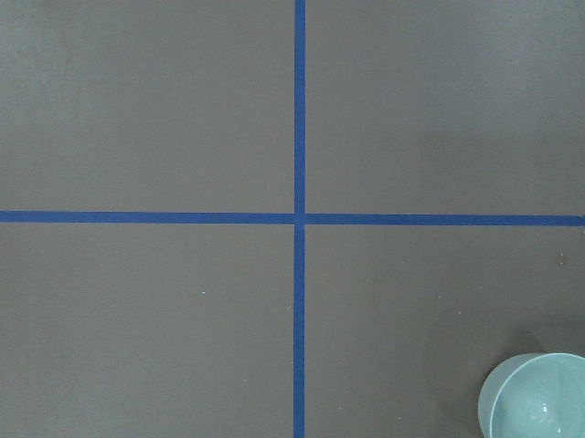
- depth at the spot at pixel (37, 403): 37.2 centimeters
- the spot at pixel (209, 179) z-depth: 39.1 centimeters
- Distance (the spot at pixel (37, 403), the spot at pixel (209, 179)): 25.0 centimeters
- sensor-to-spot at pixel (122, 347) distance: 37.8 centimeters
